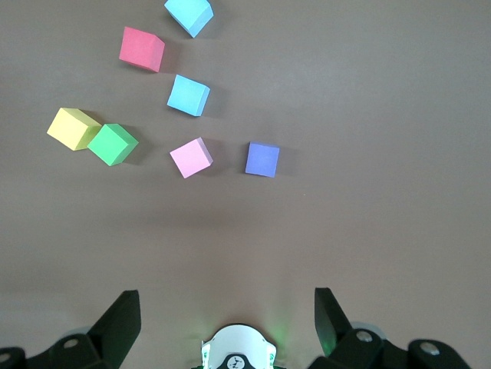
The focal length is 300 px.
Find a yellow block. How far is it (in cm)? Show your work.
Location: (74, 128)
Opposite edges: (63, 143), (83, 113)
Size in pixels = sqrt((83 - 63)**2 + (143 - 113)**2) = 36 px
Actual size ~ 7.6 cm
Depth = focal length * actual size / size in pixels = 300 * 7.6 / 36 = 63.3 cm
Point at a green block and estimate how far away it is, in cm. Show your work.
Location: (113, 144)
Opposite edges: (99, 132), (127, 156)
Size in pixels = sqrt((127 - 99)**2 + (156 - 132)**2) = 37 px
Actual size ~ 7.2 cm
Depth = focal length * actual size / size in pixels = 300 * 7.2 / 37 = 58.4 cm
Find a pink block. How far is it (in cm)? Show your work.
Location: (142, 49)
Opposite edges: (137, 65), (146, 32)
Size in pixels = sqrt((146 - 137)**2 + (65 - 32)**2) = 34 px
Actual size ~ 6.2 cm
Depth = focal length * actual size / size in pixels = 300 * 6.2 / 34 = 54.7 cm
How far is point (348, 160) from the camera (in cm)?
65.0
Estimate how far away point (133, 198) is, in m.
0.678
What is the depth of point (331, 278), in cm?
71.3
